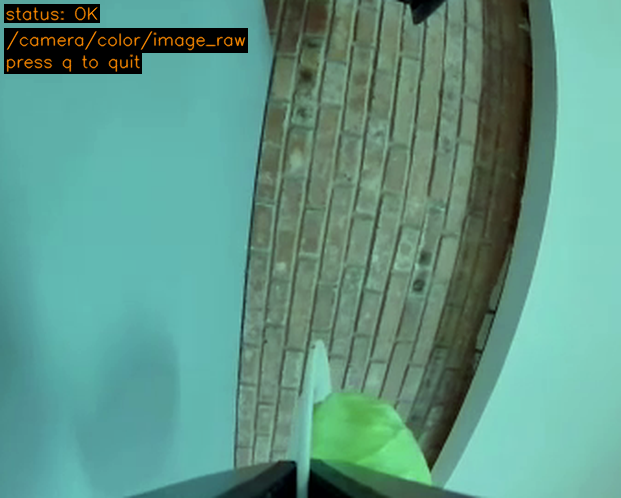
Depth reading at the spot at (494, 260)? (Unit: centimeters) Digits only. 67.6
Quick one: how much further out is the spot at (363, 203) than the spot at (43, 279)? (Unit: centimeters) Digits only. 54.9
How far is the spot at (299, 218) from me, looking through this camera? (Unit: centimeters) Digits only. 65.0
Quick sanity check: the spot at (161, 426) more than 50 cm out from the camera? no
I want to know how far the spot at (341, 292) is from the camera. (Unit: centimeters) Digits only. 66.4
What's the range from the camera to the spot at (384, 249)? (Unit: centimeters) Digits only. 66.3
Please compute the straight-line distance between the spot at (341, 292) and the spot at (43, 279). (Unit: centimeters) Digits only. 60.3
